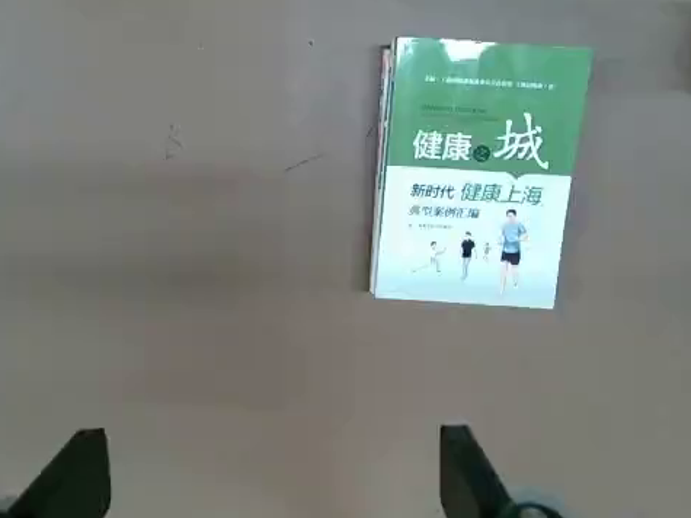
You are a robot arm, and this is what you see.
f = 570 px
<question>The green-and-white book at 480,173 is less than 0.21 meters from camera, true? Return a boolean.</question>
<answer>False</answer>
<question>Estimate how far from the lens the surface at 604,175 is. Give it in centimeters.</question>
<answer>57.1 centimeters</answer>
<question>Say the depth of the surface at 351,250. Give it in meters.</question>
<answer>0.572 meters</answer>
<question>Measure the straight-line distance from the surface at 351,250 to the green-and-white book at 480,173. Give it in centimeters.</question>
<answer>14.6 centimeters</answer>
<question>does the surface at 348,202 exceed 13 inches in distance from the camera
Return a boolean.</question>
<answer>True</answer>
